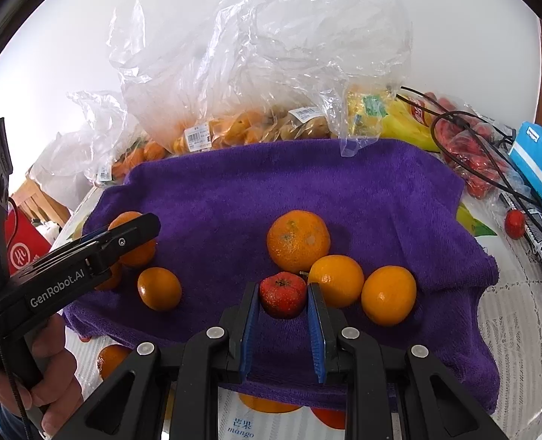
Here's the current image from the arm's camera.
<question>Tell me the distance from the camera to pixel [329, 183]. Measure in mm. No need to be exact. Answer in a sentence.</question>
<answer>I'd say 213 millimeters.</answer>
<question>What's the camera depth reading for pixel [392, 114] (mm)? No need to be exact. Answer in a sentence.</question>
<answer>It's 222 millimeters away.</answer>
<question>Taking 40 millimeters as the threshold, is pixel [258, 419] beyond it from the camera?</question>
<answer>yes</answer>
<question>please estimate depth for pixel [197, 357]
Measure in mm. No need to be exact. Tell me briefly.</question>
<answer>About 61 millimeters from the camera.</answer>
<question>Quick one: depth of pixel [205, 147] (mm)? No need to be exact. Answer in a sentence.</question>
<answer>Its depth is about 314 millimeters.</answer>
